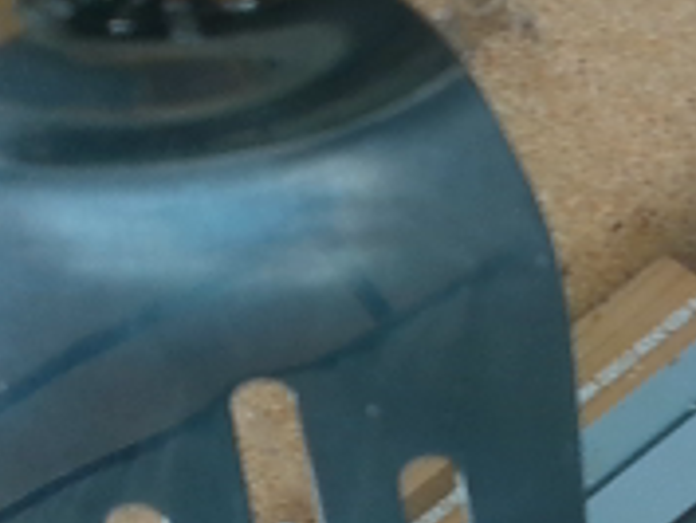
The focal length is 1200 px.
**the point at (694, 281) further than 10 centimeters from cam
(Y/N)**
Y

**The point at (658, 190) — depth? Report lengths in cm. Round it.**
Depth: 27 centimeters.

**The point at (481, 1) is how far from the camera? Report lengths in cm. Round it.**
About 25 centimeters.

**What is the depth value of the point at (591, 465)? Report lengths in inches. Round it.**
8 inches.

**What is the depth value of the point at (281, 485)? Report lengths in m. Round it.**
Roughly 0.27 meters from the viewpoint.

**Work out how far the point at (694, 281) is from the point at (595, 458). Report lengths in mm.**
Best guess: 65 millimeters.

